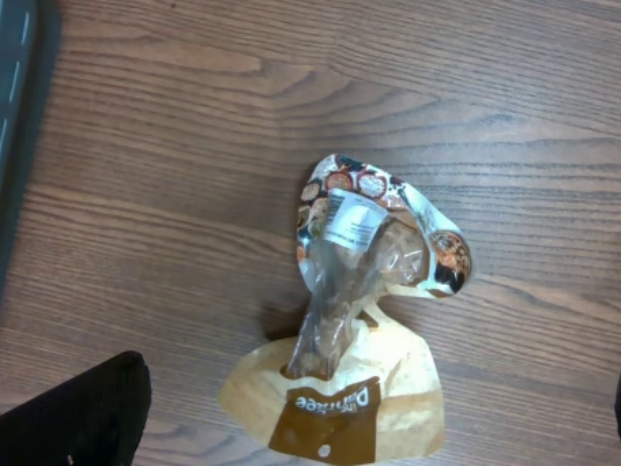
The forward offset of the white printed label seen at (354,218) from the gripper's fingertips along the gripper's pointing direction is 7.5 inches.
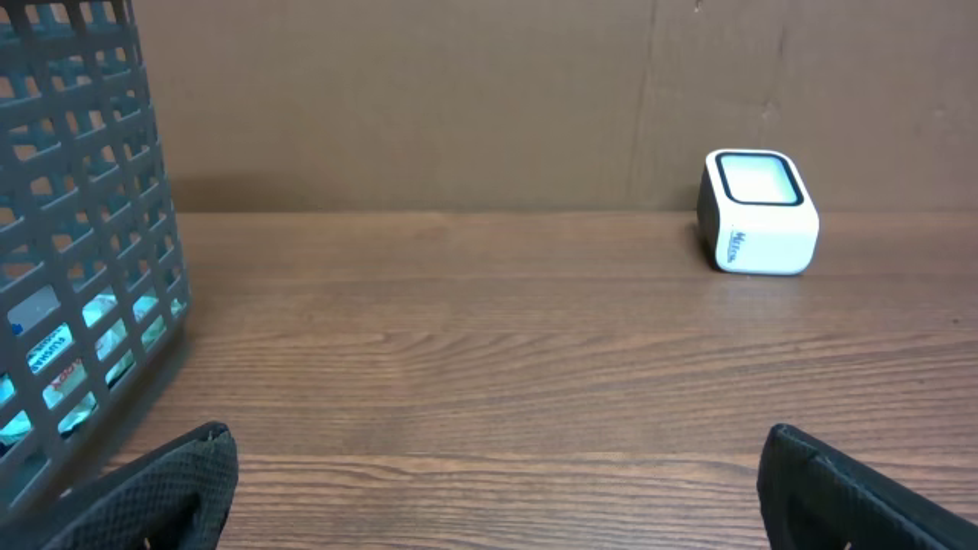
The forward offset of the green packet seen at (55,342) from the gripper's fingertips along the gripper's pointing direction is 5.4 inches.
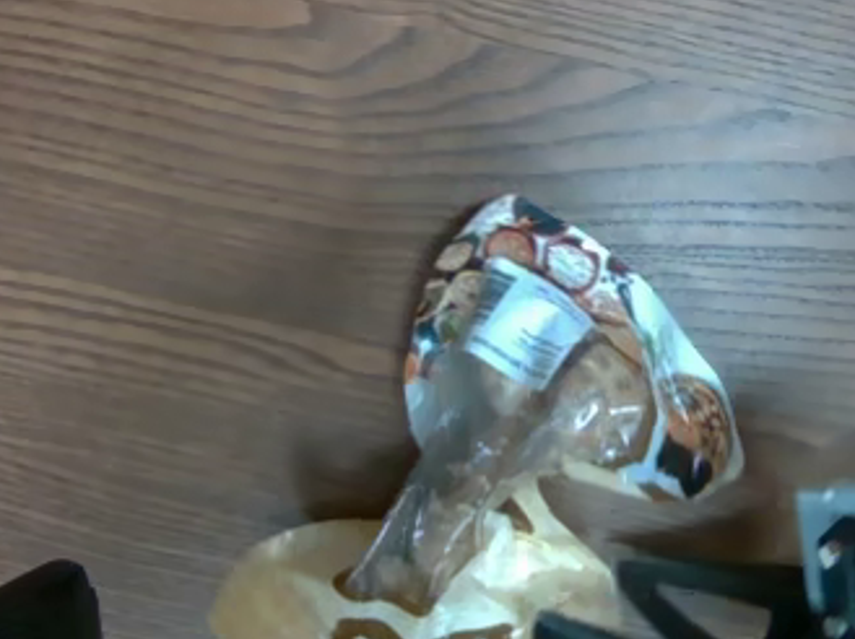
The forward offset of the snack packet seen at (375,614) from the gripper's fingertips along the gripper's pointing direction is 5.5 inches.
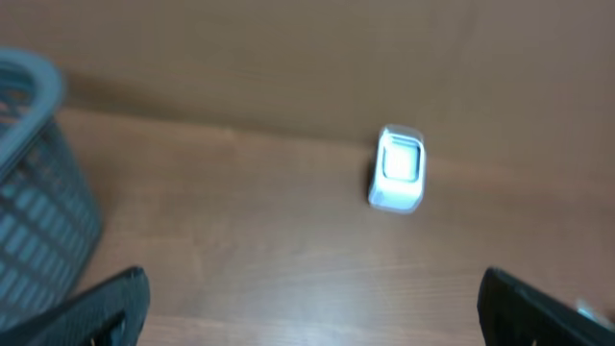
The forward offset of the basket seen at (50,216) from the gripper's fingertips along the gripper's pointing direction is 8.4 inches.
